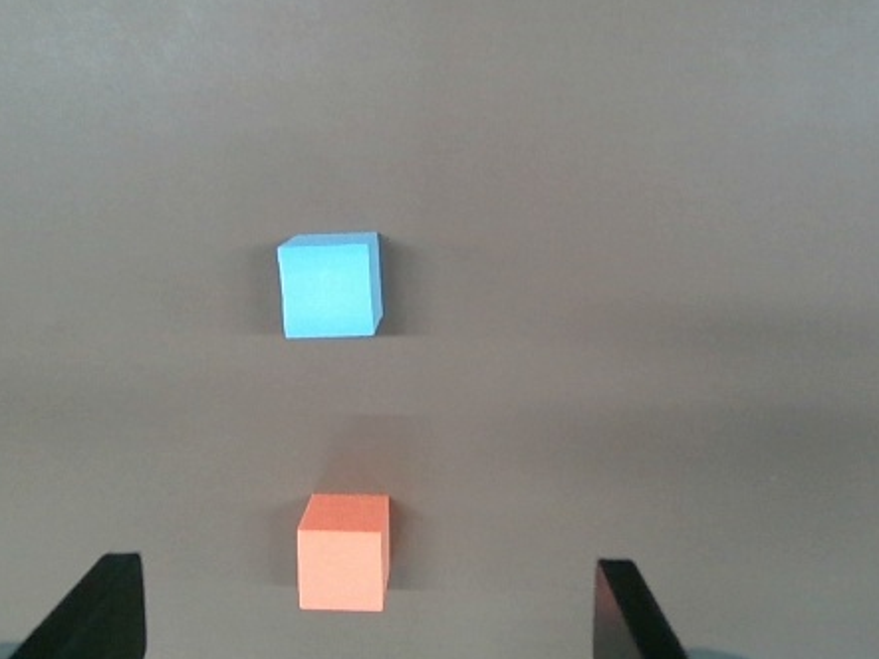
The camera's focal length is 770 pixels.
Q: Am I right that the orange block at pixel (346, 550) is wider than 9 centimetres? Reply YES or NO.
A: NO
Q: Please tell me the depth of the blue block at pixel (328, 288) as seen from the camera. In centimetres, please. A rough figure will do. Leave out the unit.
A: 49
